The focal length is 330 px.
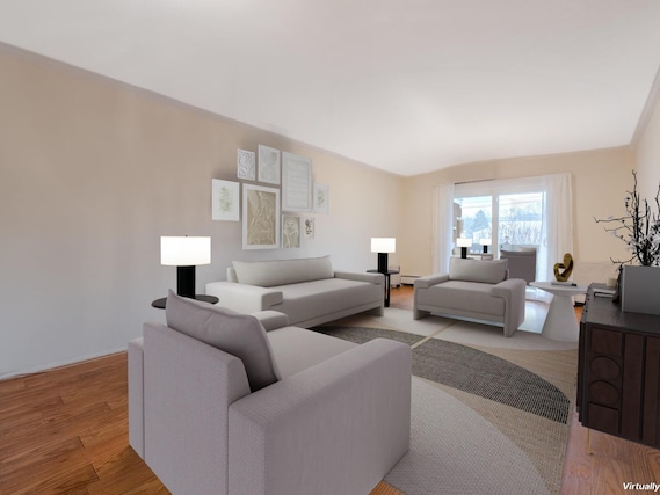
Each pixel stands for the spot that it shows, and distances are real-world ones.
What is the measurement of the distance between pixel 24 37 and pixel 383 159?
15.3 feet

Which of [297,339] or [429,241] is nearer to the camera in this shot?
[297,339]

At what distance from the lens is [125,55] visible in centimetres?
251

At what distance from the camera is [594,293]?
2.36 m

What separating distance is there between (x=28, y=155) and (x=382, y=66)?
290 cm

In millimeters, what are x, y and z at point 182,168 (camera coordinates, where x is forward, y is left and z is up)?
(3298, 1507, 805)

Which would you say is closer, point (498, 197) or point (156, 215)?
point (156, 215)

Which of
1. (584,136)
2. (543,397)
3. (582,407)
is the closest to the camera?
(582,407)

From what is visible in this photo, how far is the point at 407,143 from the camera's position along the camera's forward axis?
5.08 metres

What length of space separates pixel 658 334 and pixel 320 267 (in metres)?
3.31

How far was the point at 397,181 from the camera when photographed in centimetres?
687

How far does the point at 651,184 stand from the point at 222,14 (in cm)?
434

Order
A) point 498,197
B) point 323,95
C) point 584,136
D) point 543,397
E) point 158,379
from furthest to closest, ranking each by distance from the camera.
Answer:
point 498,197, point 584,136, point 323,95, point 543,397, point 158,379

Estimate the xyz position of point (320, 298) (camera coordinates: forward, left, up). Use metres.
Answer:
(3.43, 0.10, -0.54)

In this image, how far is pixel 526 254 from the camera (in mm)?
5475

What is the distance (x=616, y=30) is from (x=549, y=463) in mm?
2908

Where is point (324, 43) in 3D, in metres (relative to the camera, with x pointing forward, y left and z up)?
(2.54, 0.05, 1.59)

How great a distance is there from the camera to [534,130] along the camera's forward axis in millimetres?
4459

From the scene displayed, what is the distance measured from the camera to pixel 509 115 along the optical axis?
399cm

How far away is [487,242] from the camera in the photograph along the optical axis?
19.4 feet

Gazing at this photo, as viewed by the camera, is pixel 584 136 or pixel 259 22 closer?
pixel 259 22

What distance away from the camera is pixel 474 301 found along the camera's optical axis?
3667 mm

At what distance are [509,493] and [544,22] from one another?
2.87 metres
